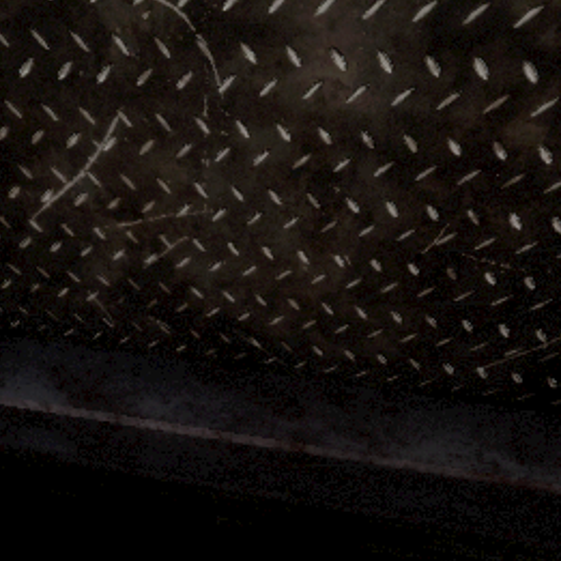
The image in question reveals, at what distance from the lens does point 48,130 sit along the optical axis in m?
1.16

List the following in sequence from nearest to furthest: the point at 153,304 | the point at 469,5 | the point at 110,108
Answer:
the point at 469,5 < the point at 110,108 < the point at 153,304

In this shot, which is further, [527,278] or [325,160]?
[527,278]

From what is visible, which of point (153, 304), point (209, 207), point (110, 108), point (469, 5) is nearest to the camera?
point (469, 5)

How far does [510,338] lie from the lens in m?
1.42

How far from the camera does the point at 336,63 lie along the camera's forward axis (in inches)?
42.0

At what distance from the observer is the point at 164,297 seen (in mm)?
1407

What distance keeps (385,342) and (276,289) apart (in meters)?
0.26

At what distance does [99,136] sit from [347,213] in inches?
17.5

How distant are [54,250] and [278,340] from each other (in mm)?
501

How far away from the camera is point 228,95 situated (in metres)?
1.11

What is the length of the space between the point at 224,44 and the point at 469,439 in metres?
0.92

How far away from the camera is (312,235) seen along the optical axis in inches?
50.3

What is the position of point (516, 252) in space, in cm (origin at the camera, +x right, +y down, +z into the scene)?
(38, -4, 128)

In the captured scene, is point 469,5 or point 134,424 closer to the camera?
point 469,5

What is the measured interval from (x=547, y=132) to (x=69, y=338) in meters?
1.01

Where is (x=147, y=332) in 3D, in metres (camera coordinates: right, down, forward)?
(-0.30, 0.12, 1.48)

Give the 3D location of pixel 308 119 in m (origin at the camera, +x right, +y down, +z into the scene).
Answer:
(0.03, -0.25, 1.13)

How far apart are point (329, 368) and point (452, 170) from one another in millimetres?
519

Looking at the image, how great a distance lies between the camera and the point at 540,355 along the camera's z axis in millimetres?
1441

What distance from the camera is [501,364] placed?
1465 millimetres

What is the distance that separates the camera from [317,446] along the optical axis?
4.64 ft

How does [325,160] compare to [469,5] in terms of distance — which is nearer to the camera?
[469,5]
